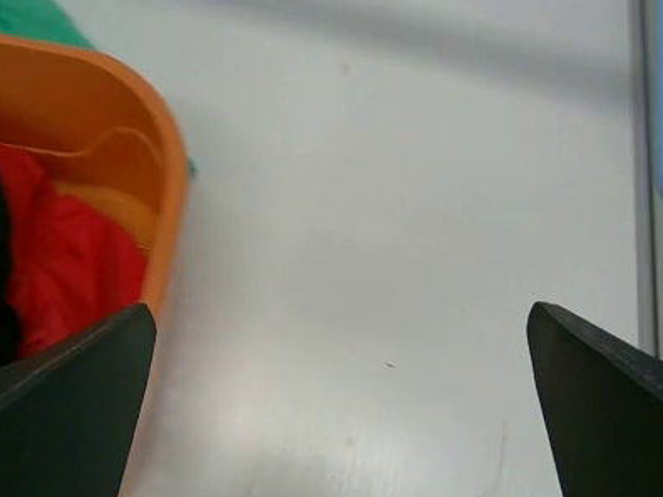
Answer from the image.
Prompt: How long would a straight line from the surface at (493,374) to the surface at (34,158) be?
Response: about 33.8 centimetres

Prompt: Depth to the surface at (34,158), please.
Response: about 40.7 centimetres

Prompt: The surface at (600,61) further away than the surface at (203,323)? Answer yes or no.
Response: yes

